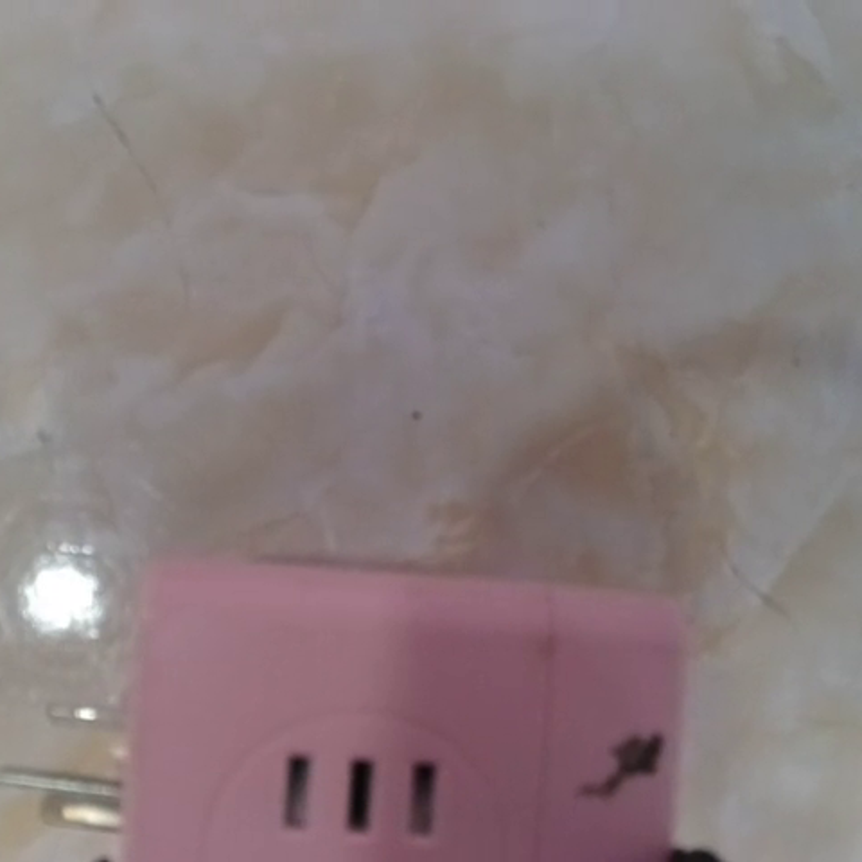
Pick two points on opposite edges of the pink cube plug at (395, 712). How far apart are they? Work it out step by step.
Real span ≈ 5.6 cm
Opposite edges: (130, 712), (677, 712)
Apparent span = 677 - 130 = 547 px
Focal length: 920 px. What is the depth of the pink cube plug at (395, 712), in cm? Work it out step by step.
Depth = focal length * real span / apparent span = 920 * 5.6 / 547 = 9.4 cm
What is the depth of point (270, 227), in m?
0.16
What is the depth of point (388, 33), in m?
0.17
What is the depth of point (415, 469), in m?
0.15
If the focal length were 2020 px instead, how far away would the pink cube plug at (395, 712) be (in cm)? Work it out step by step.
Depth = focal length * real span / apparent span = 2020 * 5.6 / 547 = 20.7 cm
